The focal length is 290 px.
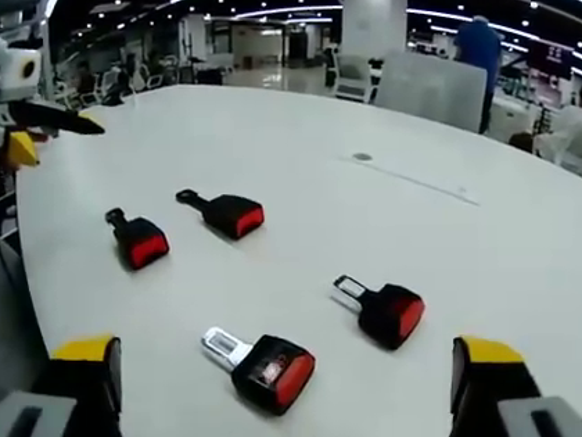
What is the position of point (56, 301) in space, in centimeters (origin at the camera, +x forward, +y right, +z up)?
(22.9, -25.0, -9.2)

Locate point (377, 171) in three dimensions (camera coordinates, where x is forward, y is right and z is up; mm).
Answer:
(529, 163, 88)

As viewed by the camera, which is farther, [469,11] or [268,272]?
[469,11]

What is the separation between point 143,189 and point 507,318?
21.58 inches

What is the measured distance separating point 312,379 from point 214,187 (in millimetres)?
338

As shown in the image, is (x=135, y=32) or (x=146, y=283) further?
(x=135, y=32)

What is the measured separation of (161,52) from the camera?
17.396 ft

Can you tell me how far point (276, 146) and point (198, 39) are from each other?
252.06 inches

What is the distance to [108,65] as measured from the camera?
190.23 inches

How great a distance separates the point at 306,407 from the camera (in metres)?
0.179

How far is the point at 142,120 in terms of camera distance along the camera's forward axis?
89.1 centimetres

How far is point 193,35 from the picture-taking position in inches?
210.31

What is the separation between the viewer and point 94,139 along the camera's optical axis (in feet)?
2.366

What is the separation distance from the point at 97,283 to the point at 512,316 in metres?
0.450

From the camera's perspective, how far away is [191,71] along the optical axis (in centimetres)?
506.1

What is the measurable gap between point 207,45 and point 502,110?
590.1 cm

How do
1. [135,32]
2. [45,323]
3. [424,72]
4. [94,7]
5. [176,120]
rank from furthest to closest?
[135,32] > [94,7] > [424,72] > [176,120] > [45,323]

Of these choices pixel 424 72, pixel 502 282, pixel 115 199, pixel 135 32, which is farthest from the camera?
pixel 135 32

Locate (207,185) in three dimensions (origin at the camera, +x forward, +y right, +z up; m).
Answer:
(0.461, -0.136, 0.054)

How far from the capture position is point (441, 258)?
319mm

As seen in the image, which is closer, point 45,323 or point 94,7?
point 45,323

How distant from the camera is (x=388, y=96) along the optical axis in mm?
1117

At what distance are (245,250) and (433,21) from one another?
6898 millimetres
